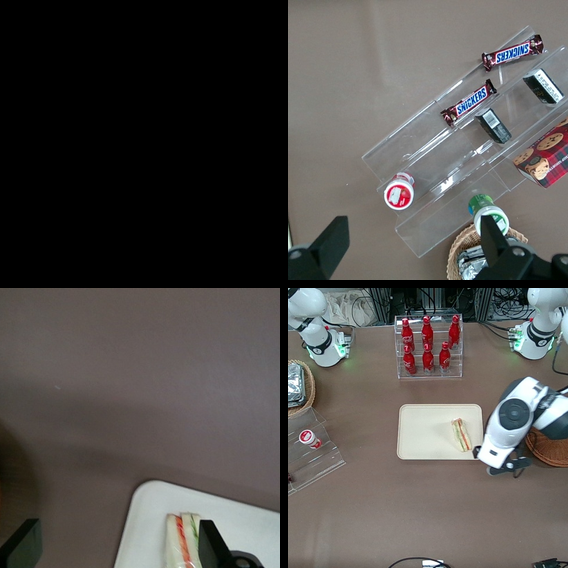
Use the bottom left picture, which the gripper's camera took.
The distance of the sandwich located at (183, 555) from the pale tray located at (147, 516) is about 0.08 meters.
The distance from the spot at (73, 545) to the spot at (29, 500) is 0.09 meters.
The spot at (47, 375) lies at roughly 0.37 meters from the camera.
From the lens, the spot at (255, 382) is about 0.34 meters away.
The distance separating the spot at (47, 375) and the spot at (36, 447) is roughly 0.10 meters.
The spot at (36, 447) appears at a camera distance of 0.38 meters.
